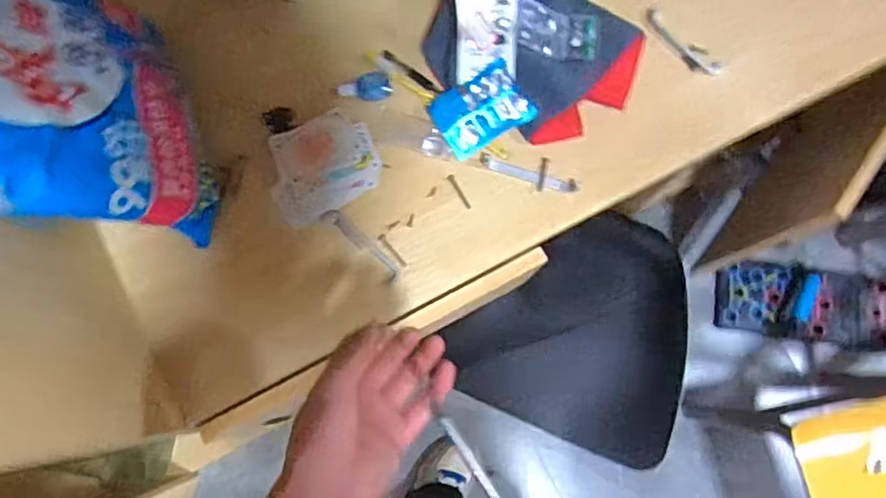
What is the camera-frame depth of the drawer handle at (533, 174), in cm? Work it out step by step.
Opposite edges: (478, 160), (578, 190)
Physical size across the view ≈ 11.0 cm
Size in the image = √((578 - 478)² + (190 - 160)²) = 104 px
Focal length ≈ 620 px
Distance from the camera = focal length × physical size / size in the image = 620 × 11.0 / 104 = 65.6 cm
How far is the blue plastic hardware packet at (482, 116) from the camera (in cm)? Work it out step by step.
Opposite edges: (440, 134), (517, 87)
Physical size across the view ≈ 9.5 cm
Size in the image = √((517 - 440)² + (134 - 87)²) = 90 px
Distance from the camera = focal length × physical size / size in the image = 620 × 9.5 / 90 = 65.4 cm
